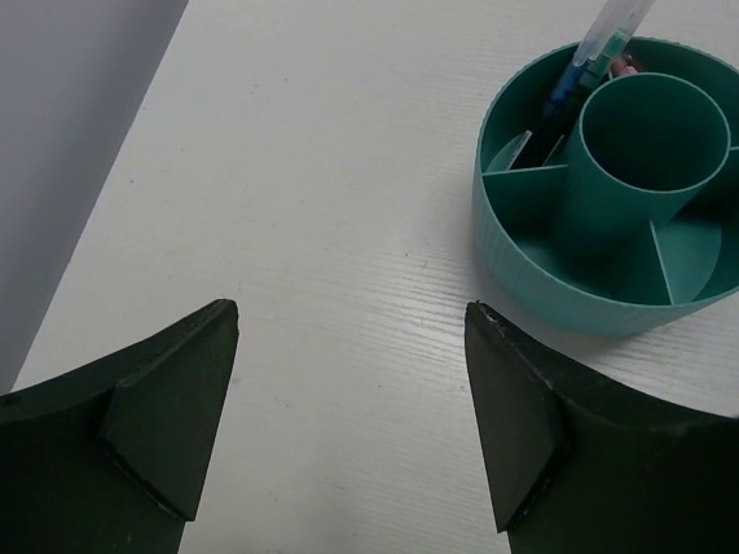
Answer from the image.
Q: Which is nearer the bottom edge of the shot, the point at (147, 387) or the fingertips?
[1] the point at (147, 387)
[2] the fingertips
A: 1
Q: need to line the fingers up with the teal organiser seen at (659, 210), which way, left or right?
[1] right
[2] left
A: 1
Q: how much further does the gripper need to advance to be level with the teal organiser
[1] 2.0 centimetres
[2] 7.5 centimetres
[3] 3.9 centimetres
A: 2
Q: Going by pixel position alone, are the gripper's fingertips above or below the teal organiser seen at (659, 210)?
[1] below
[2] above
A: 1
